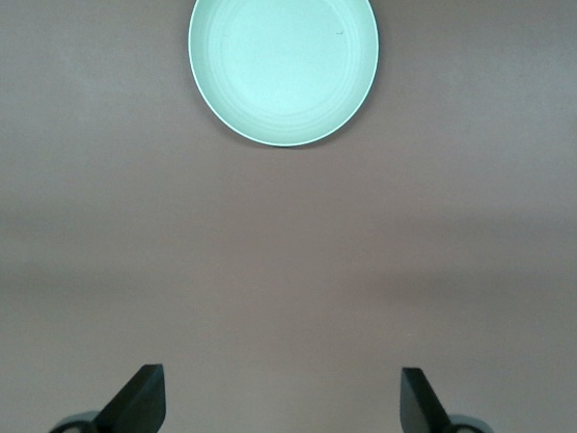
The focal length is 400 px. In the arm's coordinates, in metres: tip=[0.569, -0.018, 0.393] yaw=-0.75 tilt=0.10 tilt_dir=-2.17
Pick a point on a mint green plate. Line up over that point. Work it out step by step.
Mint green plate: at (283, 51)
Going straight down, the gripper lands at: (297, 213)
Offset right in the image ≈ -0.014 m
Offset up in the image ≈ 0.206 m
Image right, in the arm's axes = (cos(yaw), sin(yaw)) = (cos(-0.75), sin(-0.75)) = (0.732, -0.682)
Image up, in the arm's axes = (-sin(yaw), cos(yaw)) = (0.682, 0.732)
Move = offset right × image right + offset up × image up = -0.014 × (0.732, -0.682) + 0.206 × (0.682, 0.732) = (0.130, 0.160) m
Target = tip + move = (0.569, -0.018) + (0.130, 0.160) = (0.699, 0.142) m
Distance to move = √(0.130² + 0.160²) = 0.206 m
Already lined up (within 0.02 m)? 0.206 ≥ 0.02, so no
